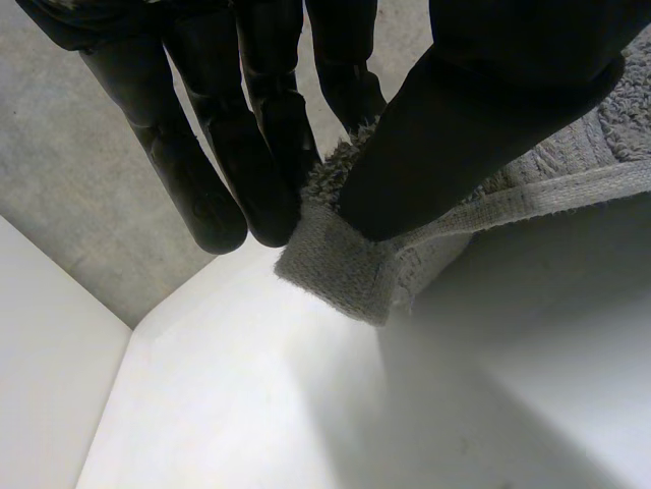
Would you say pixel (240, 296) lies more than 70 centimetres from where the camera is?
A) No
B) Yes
A
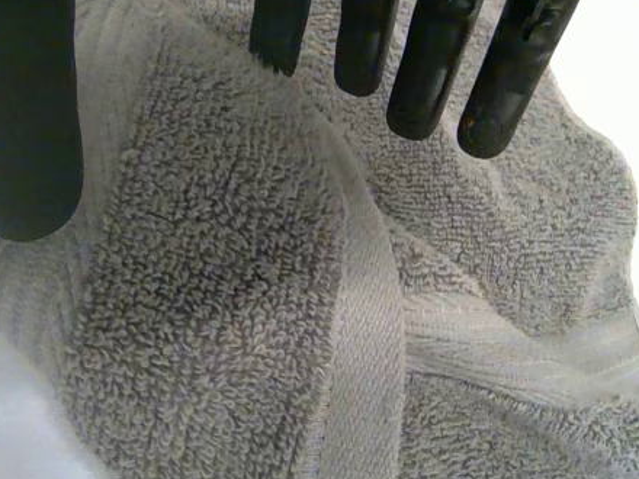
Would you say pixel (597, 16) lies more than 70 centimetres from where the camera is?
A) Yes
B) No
B
